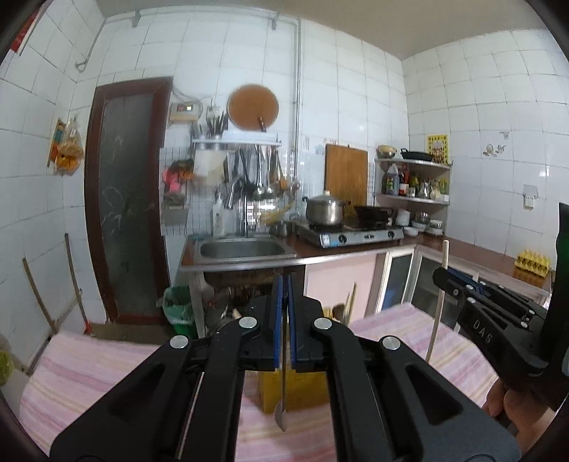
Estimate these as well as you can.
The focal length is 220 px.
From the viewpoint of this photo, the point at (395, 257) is 1.35 metres away.
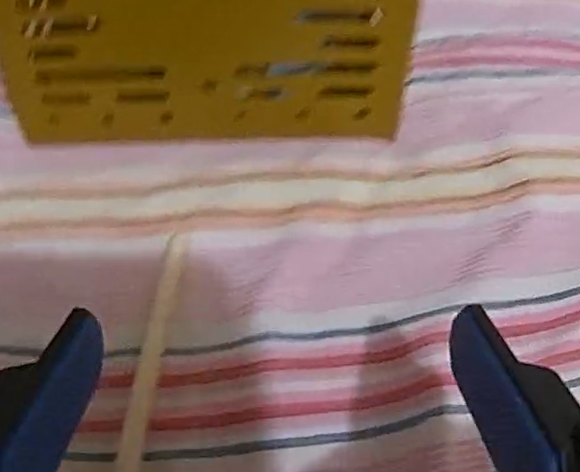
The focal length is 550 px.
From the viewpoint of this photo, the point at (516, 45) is 0.25 metres away.
